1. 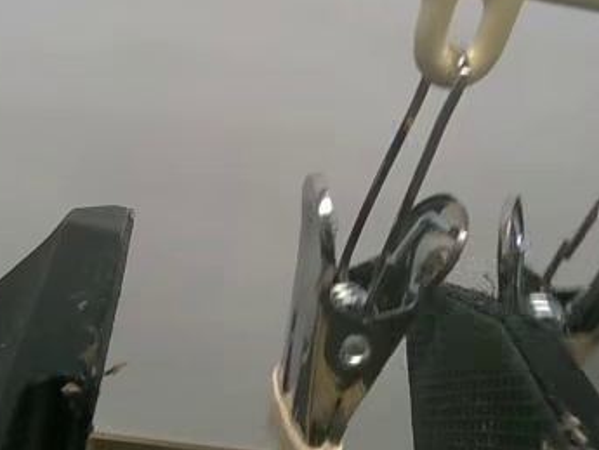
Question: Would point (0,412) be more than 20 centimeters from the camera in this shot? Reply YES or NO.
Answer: NO.

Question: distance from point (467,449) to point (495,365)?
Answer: 1.1 centimeters.

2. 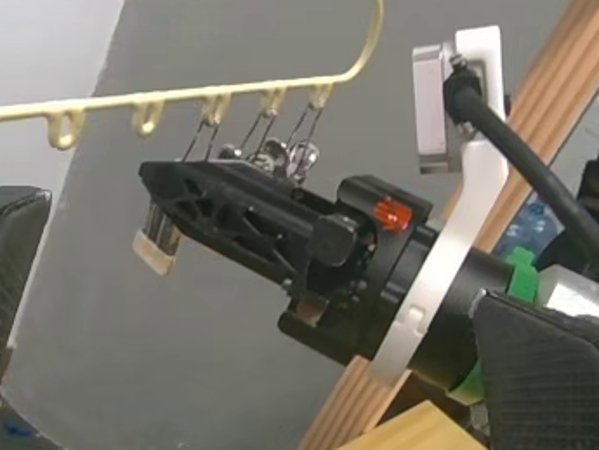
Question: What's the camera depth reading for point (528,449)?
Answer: 9.2 centimeters.

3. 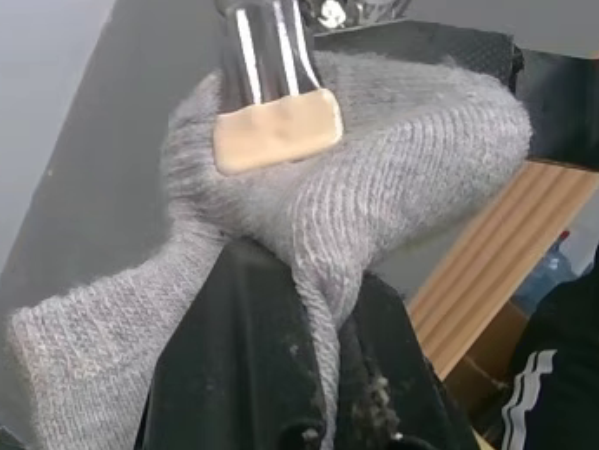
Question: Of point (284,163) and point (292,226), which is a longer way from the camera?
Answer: Point (284,163).

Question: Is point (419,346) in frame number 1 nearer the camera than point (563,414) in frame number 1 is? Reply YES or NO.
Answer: NO.

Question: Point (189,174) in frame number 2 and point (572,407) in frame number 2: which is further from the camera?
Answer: Point (189,174) in frame number 2.

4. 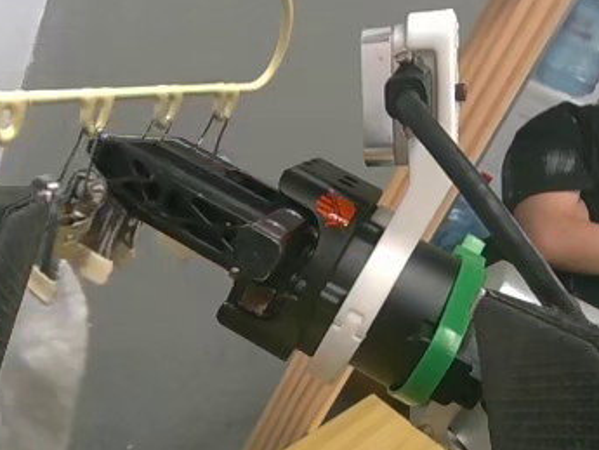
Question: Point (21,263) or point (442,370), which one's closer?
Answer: Point (21,263).

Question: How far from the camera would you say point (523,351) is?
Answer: 9.6 centimeters.

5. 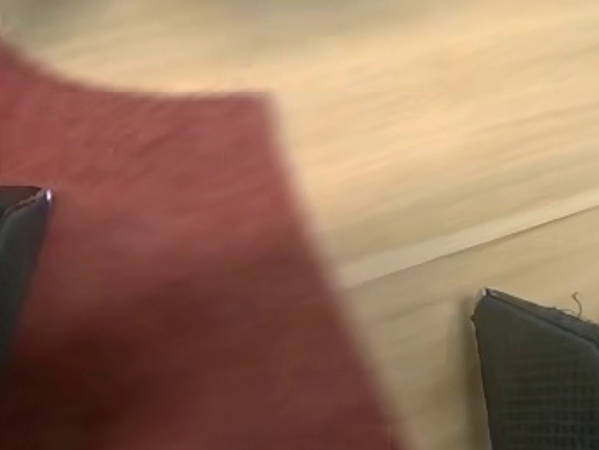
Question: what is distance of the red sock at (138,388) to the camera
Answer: 9.1 centimeters.

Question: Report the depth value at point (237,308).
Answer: 10.3 centimeters.

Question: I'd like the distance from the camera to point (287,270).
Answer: 11.0 centimeters.

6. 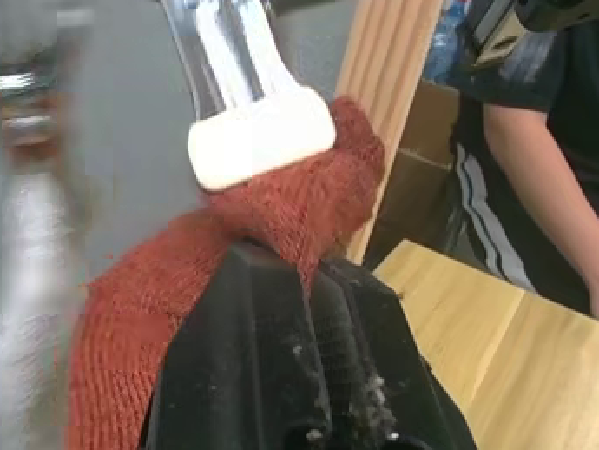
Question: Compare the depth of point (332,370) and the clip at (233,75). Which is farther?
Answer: The clip at (233,75).

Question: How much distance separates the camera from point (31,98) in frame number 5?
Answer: 11.1 centimeters.

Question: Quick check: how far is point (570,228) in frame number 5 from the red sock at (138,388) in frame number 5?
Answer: 8.3 centimeters.

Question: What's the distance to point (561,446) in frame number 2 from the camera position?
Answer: 8.5 centimeters.

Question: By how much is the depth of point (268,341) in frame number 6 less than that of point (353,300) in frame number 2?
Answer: 15.1 centimeters.

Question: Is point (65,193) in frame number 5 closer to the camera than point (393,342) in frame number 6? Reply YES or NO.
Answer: NO.

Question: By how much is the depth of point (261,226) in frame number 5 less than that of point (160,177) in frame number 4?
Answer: 8.0 centimeters.

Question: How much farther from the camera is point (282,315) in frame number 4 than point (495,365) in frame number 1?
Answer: 11.1 centimeters.

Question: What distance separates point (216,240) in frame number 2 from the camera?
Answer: 23.4 centimeters.

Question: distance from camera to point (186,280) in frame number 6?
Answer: 9.3 centimeters.

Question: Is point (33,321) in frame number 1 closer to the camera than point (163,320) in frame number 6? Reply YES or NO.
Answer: YES.

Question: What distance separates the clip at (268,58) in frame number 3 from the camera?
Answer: 11.2 centimeters.

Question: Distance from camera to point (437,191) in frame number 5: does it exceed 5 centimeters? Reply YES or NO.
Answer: YES.

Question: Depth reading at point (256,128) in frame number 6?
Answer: 9.9 centimeters.

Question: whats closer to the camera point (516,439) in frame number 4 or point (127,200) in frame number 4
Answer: Point (516,439) in frame number 4.

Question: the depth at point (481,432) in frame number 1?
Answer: 8.2 centimeters.

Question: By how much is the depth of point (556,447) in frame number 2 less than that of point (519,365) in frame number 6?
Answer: 40.0 centimeters.

